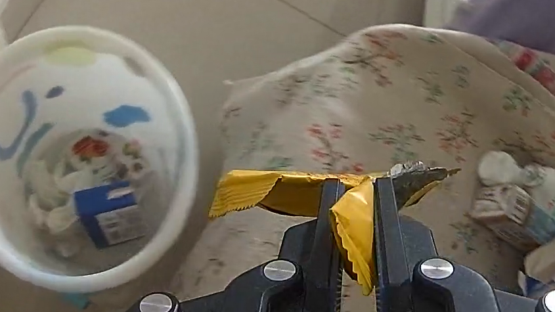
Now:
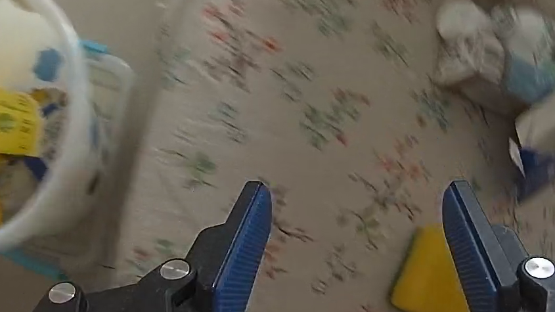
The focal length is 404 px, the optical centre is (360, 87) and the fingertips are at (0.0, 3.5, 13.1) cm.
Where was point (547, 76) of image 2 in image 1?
out of view
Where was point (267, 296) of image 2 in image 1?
out of view
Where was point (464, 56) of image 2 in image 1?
[498, 200]
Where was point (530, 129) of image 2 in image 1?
[535, 262]
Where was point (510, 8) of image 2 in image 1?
[539, 167]
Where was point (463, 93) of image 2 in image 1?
[489, 226]
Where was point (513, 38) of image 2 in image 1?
[537, 189]
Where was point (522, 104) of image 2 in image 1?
[534, 243]
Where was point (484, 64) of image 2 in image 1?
[512, 209]
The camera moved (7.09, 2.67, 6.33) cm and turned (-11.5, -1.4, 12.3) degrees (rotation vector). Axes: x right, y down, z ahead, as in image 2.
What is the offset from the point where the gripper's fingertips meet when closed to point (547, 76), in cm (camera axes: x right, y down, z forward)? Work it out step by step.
Same point in image 1: out of view, so can't triangulate
Estimated depth ≈ 30.0 cm
Right of the camera ≈ 15.1 cm
Down from the camera ≈ -0.9 cm
Offset = (right, down, depth) - fingertips = (15.1, -0.9, 30.0) - (0.0, 3.5, 13.1) = (15.1, -4.4, 16.9) cm
Is that point where the fingertips would close? no
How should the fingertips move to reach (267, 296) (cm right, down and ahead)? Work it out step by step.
Same point in image 1: out of view, so can't triangulate
Estimated depth ≈ 20.7 cm
Right of the camera ≈ -5.3 cm
Down from the camera ≈ 12.1 cm
Offset = (right, down, depth) - fingertips = (-5.3, 12.1, 20.7) - (0.0, 3.5, 13.1) = (-5.3, 8.6, 7.6) cm
Is that point where the fingertips would close? no
